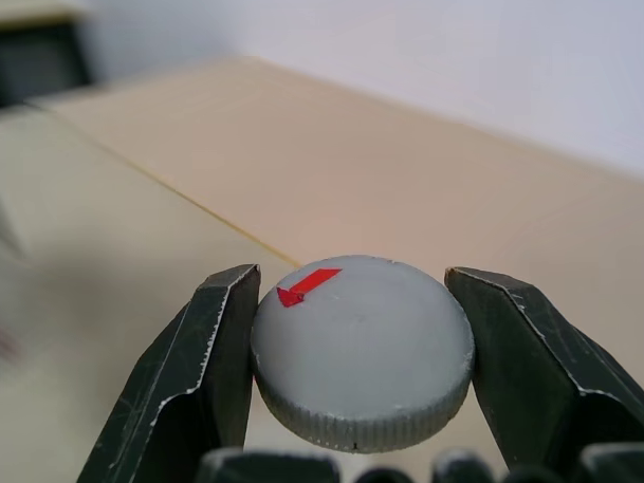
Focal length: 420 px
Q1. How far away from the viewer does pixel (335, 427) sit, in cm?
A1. 7.0cm

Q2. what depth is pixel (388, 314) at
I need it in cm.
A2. 8.6cm

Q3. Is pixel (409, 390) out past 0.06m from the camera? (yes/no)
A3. Yes

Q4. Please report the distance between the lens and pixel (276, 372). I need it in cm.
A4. 7.8cm

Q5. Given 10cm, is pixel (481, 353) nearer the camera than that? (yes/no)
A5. Yes

